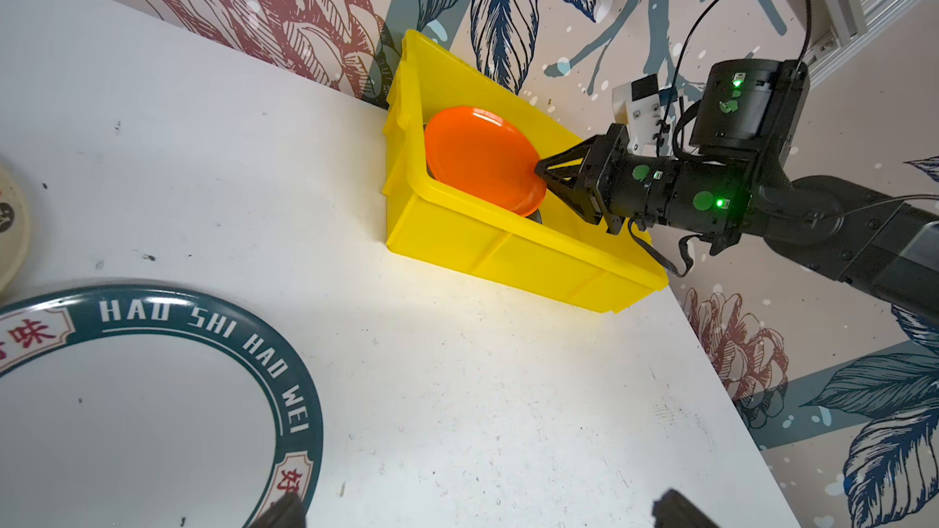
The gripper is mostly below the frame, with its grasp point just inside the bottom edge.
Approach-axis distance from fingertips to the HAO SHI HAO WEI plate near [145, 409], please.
3.6 in
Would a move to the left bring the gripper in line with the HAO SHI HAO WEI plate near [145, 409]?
Yes
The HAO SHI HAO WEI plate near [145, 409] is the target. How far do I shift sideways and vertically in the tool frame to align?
Left 7.3 in, then down 2.0 in
